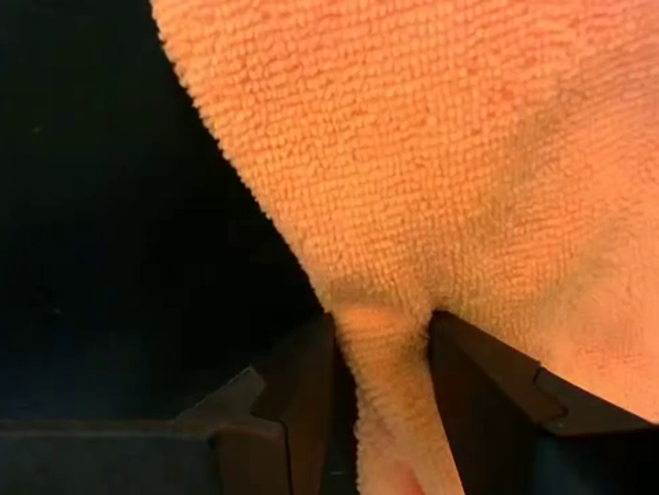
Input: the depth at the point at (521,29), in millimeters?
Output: About 82 mm.
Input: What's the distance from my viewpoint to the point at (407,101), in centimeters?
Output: About 8.5 cm.
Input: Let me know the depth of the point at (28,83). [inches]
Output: About 3.3 in.
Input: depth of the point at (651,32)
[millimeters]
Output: About 86 mm.
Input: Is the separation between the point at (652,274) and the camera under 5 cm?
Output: Nope.
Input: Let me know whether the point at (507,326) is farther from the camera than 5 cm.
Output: Yep.
